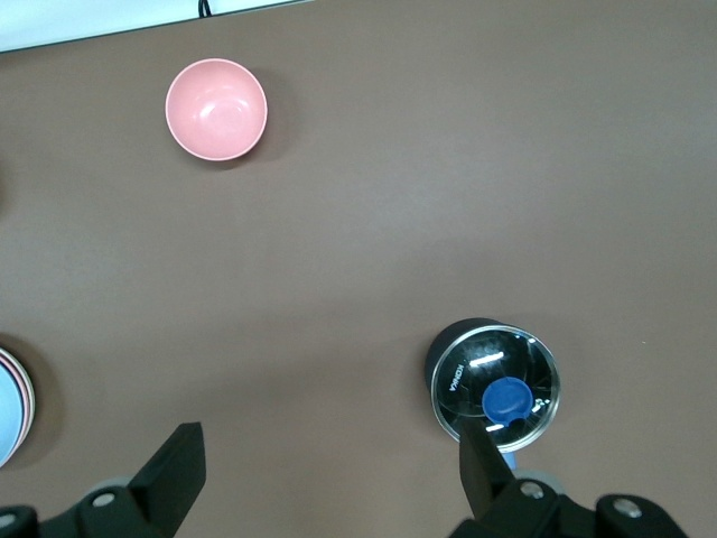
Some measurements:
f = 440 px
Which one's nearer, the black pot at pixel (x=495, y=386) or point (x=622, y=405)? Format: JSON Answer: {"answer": "black pot at pixel (x=495, y=386)"}
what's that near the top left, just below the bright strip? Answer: a pink bowl
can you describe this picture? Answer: a view from above of a plain brownish-grey surface with some dishes and a lidded pot on it, and a black gripper reaching in from the bottom with one finger by the pot.
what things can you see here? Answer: a pink bowl, a dark pot with a glass lid, part of a blue round dish at the edge, and two black gripper fingers on a brownish-grey surface.
